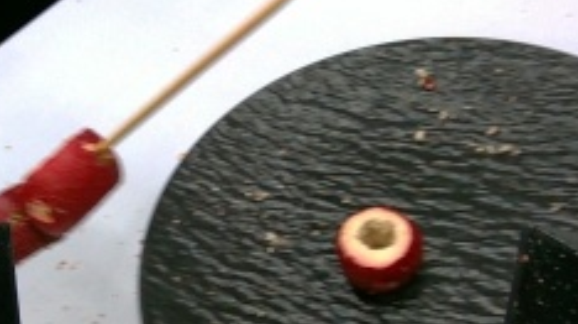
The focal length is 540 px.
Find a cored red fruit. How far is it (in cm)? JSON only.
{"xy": [376, 236], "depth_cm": 19.6}
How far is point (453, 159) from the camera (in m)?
0.22
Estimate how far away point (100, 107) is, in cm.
36.1
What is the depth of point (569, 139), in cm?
20.2
